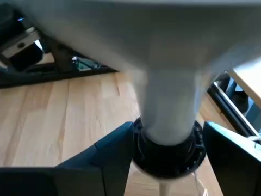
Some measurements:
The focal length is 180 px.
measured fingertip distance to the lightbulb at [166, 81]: 4.7 cm
